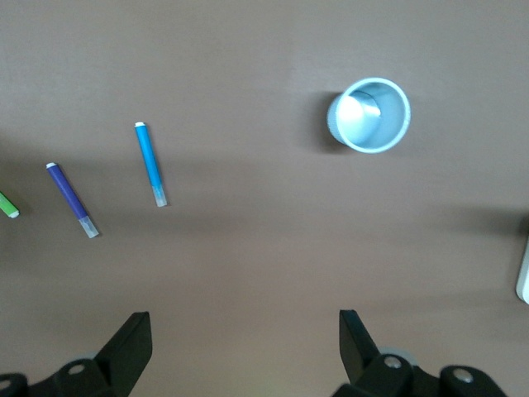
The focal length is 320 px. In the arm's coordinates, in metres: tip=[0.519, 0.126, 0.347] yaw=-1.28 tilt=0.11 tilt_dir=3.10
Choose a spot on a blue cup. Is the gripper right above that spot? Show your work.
Blue cup: pixel (368, 117)
Spot straight below the gripper: (265, 189)
Error right in the image: about 0.154 m
Error up in the image: about 0.109 m
Image right, in the arm's axes = (cos(yaw), sin(yaw)) = (cos(-1.28), sin(-1.28)) = (0.287, -0.958)
Image up, in the arm's axes = (-sin(yaw), cos(yaw)) = (0.958, 0.287)
Move = error right * image right + error up * image up = 0.154 * (0.287, -0.958) + 0.109 * (0.958, 0.287) = (0.149, -0.116) m
Target = tip + move = (0.519, 0.126) + (0.149, -0.116) = (0.668, 0.010) m
Length of the move = sqrt(0.149^2 + (-0.116)^2) = 0.189 m
Lined up (within 0.02 m)? 0.189 >= 0.02, so no
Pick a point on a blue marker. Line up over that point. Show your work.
Blue marker: pixel (142, 132)
Spot straight below the gripper: (265, 189)
Error right in the image: about -0.183 m
Error up in the image: about 0.090 m
Image right, in the arm's axes = (cos(yaw), sin(yaw)) = (cos(-1.28), sin(-1.28)) = (0.287, -0.958)
Image up, in the arm's axes = (-sin(yaw), cos(yaw)) = (0.958, 0.287)
Move = error right * image right + error up * image up = -0.183 * (0.287, -0.958) + 0.090 * (0.958, 0.287) = (0.034, 0.201) m
Target = tip + move = (0.519, 0.126) + (0.034, 0.201) = (0.553, 0.327) m
Length of the move = sqrt(0.034^2 + 0.201^2) = 0.204 m
Already lined up (within 0.02 m)? 0.204 >= 0.02, so no
